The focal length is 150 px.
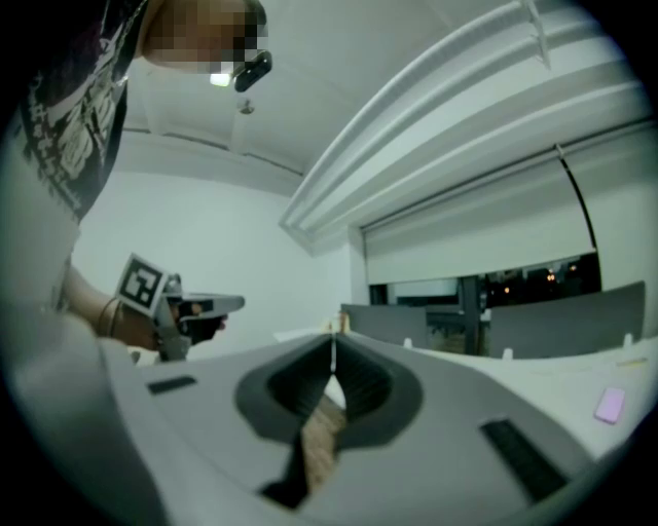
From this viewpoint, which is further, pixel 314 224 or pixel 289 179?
pixel 289 179

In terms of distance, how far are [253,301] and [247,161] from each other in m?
2.040

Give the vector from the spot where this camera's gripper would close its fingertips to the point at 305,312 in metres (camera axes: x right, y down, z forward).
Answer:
(-0.338, 0.639, 1.816)

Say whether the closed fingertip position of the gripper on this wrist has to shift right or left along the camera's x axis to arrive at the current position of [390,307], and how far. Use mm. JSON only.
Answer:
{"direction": "right", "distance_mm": 389}

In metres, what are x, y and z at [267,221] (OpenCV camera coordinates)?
(-0.857, -0.504, 1.930)

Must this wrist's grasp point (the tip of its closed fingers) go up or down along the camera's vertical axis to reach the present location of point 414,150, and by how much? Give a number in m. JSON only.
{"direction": "up", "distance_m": 0.780}

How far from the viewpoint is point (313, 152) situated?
226.6 centimetres

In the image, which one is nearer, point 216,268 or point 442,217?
point 442,217

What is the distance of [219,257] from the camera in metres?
1.489

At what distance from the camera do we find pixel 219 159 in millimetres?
1689

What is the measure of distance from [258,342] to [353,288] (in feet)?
3.996

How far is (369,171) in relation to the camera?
3.864 feet

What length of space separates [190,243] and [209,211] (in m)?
0.450

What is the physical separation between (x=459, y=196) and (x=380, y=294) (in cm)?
112.2

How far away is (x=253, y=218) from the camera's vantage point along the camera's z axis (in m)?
1.821

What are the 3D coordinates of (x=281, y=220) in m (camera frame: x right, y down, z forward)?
(-0.661, -0.503, 1.904)

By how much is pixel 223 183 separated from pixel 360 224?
1.840 m

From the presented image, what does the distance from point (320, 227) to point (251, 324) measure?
1477 millimetres

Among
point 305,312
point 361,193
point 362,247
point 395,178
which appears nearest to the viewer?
point 395,178

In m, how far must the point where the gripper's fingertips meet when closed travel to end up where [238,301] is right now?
0.192

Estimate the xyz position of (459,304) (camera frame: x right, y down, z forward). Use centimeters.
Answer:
(87.4, 31.4, 87.4)

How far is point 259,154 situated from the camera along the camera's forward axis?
2119mm

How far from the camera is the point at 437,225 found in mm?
998

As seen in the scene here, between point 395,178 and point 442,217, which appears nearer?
point 442,217

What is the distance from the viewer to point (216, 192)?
1595 mm

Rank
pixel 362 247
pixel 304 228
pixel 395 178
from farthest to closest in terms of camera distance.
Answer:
pixel 304 228 → pixel 362 247 → pixel 395 178

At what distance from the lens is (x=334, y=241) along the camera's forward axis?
5.826ft
